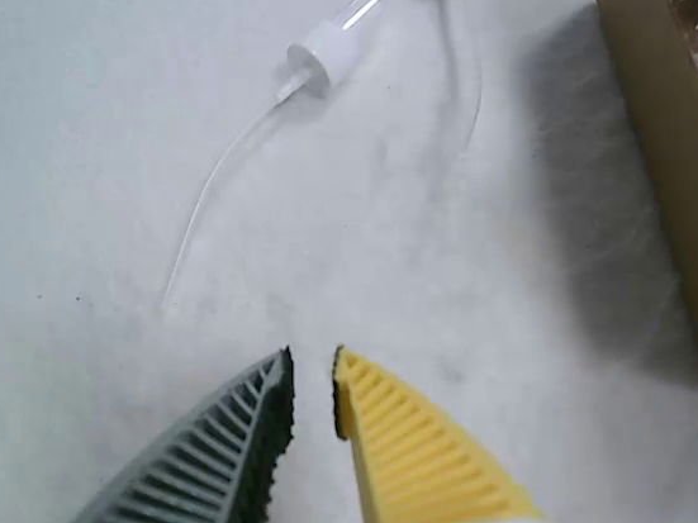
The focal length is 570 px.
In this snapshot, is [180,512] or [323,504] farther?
[323,504]

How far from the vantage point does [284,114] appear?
0.778ft

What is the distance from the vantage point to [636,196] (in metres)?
0.192

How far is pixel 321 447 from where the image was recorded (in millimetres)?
175

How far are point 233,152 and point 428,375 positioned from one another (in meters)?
0.121

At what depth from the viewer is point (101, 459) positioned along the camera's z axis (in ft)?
0.609

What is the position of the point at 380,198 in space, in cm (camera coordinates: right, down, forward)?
(1.2, -2.3, 21.0)

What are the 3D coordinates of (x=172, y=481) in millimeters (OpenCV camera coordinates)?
(-28, 35, 89)

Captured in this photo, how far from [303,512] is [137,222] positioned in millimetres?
128

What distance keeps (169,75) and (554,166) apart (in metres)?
0.173

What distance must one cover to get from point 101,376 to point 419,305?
0.114 m

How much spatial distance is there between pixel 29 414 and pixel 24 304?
1.77 inches

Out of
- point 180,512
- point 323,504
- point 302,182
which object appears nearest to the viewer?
point 180,512

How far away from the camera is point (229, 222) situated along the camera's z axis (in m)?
0.218

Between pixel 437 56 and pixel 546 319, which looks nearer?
pixel 546 319

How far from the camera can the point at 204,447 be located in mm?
101

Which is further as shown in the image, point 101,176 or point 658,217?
point 101,176

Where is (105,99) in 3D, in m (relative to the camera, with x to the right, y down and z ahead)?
(-0.112, -0.075, 0.262)

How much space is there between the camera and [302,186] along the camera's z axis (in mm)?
219

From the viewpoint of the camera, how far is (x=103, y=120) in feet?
0.840

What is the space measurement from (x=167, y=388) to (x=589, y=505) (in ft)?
0.436

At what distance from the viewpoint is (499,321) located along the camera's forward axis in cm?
18.2

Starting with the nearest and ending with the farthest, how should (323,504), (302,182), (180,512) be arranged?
(180,512), (323,504), (302,182)
